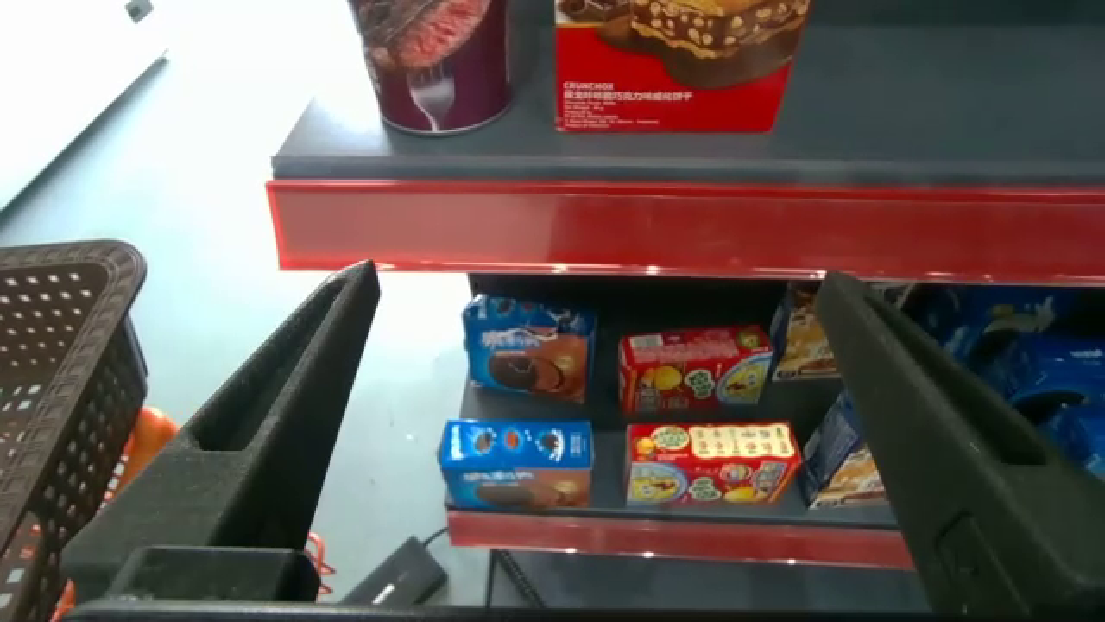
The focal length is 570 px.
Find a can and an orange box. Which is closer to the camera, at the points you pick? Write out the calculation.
Can: pixel (435, 40), depth ≈ 22.7 cm
Orange box: pixel (700, 463), depth ≈ 49.6 cm
Compare the depths: 22.7 < 49.6
Closer to the camera: can
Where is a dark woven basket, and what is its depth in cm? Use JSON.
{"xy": [71, 355], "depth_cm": 26.8}
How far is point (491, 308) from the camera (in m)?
0.612
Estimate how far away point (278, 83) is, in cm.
240.6
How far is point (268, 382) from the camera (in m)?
0.092
